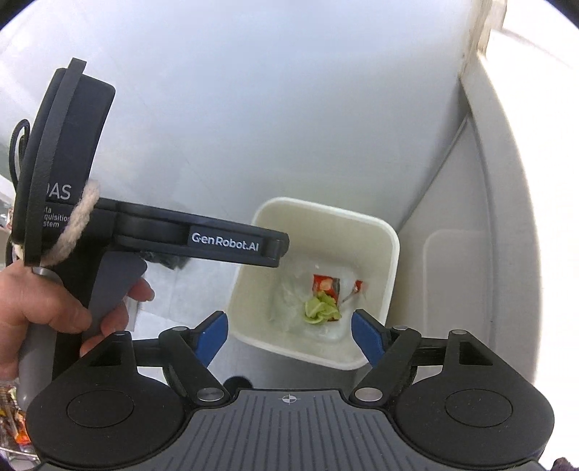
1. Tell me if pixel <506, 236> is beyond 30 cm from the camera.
No
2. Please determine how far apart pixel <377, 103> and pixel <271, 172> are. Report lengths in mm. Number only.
182
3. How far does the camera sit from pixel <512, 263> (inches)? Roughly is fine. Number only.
5
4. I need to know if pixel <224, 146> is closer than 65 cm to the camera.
Yes
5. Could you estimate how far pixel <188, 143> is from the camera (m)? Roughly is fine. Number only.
0.31
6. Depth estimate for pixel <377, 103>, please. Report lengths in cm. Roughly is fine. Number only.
20
